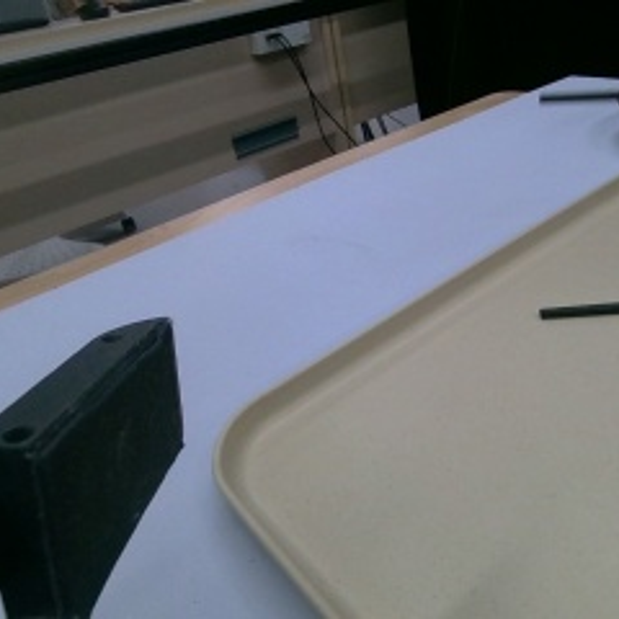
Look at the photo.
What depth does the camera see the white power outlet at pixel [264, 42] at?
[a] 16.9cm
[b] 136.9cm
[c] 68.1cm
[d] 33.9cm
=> b
